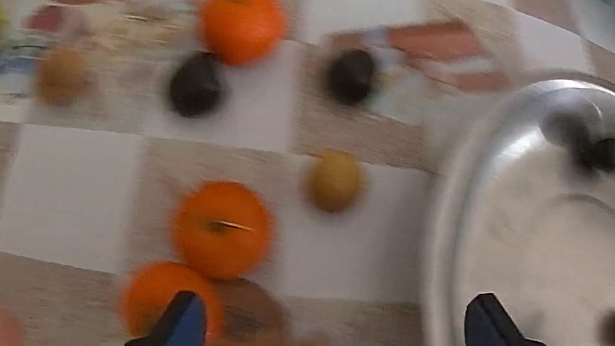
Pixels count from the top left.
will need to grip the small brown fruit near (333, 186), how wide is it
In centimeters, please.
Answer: 2.2 cm
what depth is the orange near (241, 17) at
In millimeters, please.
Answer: 171 mm
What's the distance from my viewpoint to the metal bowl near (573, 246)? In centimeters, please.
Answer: 20.8 cm
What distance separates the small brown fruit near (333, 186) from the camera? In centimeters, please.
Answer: 16.8 cm
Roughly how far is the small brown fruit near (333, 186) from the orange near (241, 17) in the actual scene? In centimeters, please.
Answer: 8.3 cm
